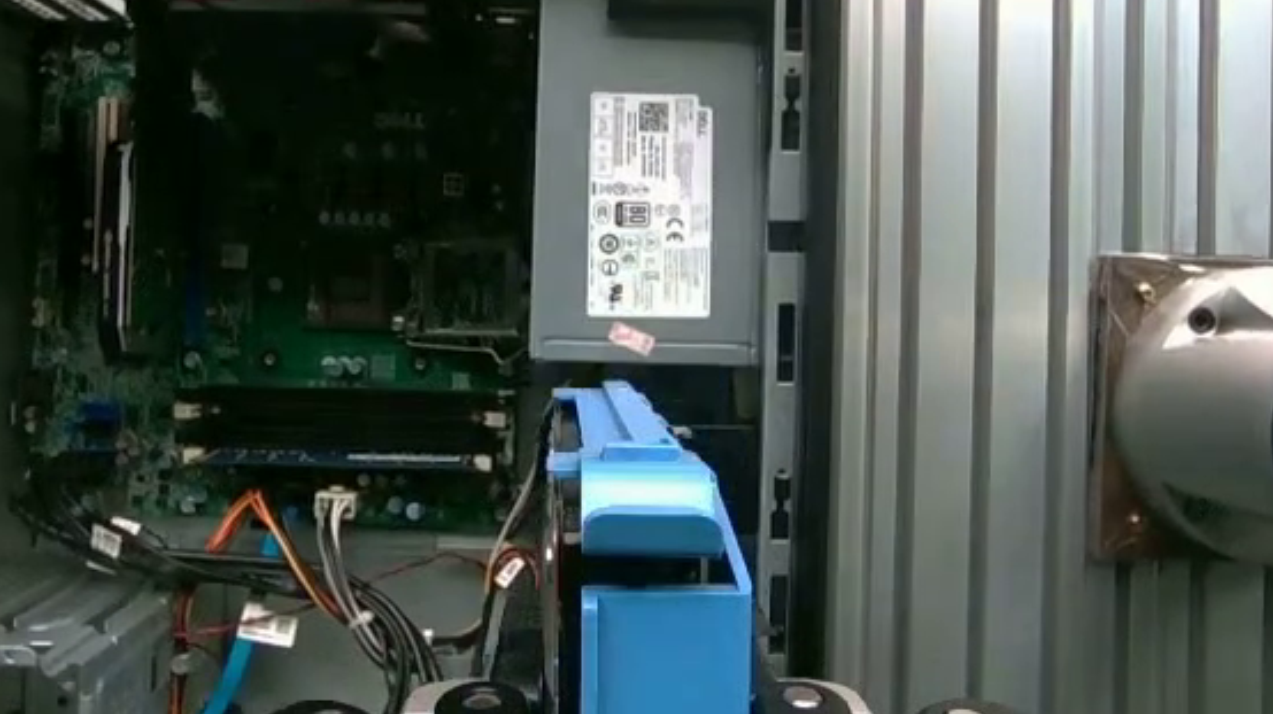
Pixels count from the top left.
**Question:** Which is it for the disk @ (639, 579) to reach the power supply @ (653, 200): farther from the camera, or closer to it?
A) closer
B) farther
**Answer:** B)

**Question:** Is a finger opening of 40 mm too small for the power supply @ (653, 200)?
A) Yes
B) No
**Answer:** A)

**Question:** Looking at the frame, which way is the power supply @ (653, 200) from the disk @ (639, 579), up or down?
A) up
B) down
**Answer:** A)

